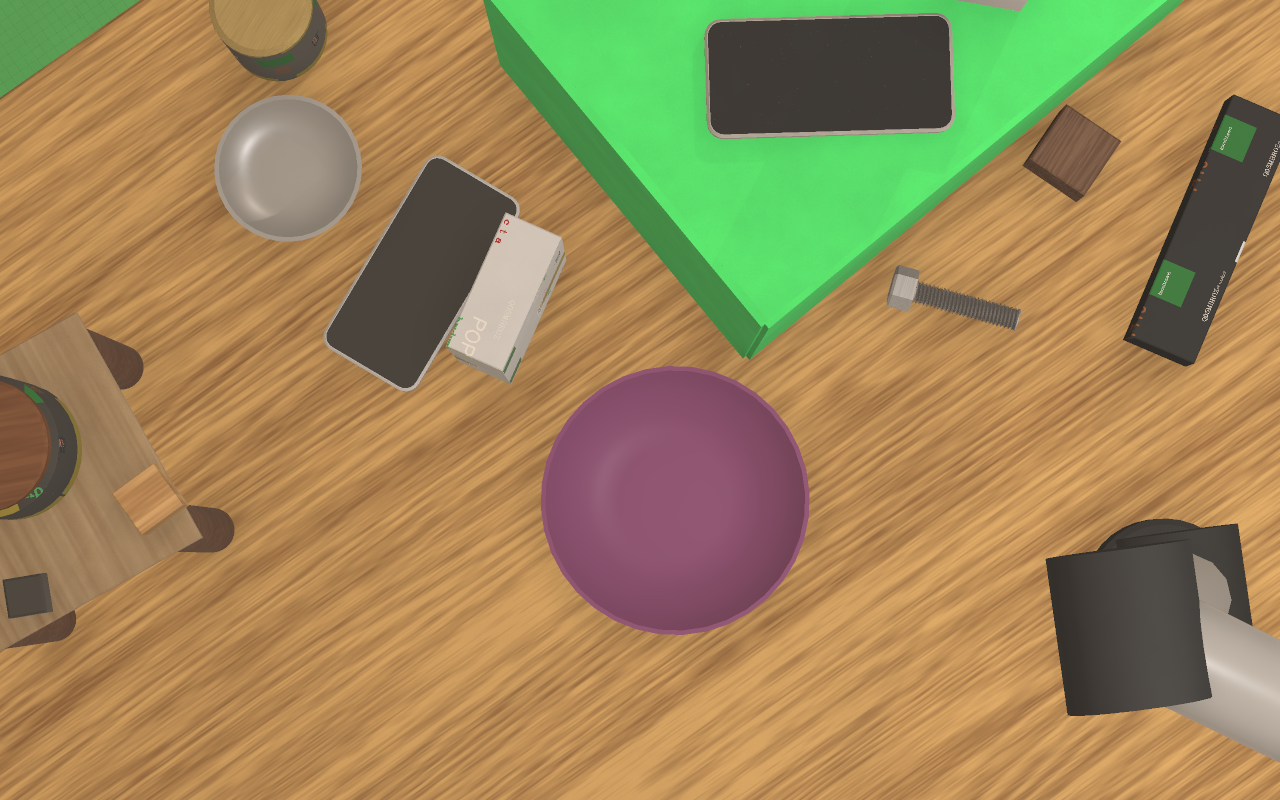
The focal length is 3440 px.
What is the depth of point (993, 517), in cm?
230.4
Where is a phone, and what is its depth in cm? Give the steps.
Location: (829, 76)
Endpoints: (705, 79), (953, 72)
Size in the image = √((953 − 705)² + (79 − 72)²) = 248 px
True size ≈ 14.4 cm
Depth = focal length × true size / size in the image = 3440 × 14.4 / 248 = 199.7 cm
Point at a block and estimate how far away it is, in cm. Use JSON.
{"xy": [27, 595], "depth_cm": 204.9}
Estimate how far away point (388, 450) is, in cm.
230.4
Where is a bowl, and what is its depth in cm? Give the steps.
Location: (288, 168)
Endpoints: (222, 201), (353, 135)
Size in the image = √((353 − 222)² + (201 − 135)²) = 147 px
True size ≈ 9.8 cm
Depth = focal length × true size / size in the image = 3440 × 9.8 / 147 = 229.3 cm
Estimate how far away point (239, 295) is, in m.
2.308
